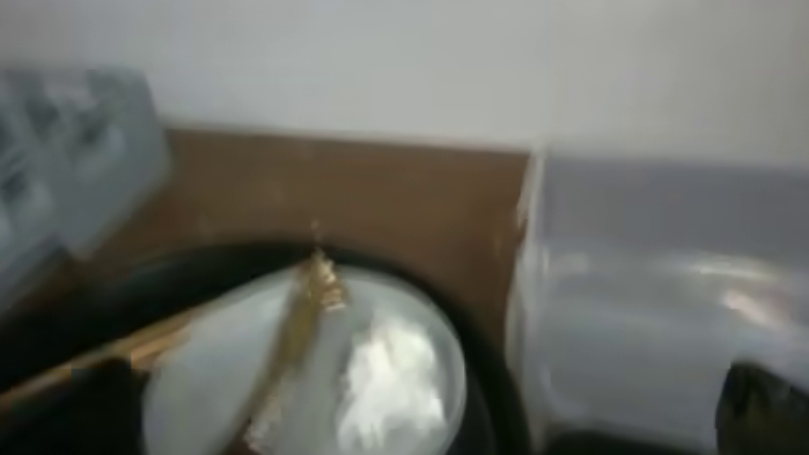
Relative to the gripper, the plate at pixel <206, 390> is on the left.
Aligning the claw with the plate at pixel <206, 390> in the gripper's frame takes 13.6 centimeters to the left and 21.1 centimeters down.
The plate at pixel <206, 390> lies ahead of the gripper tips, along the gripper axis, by 20.9 centimeters.
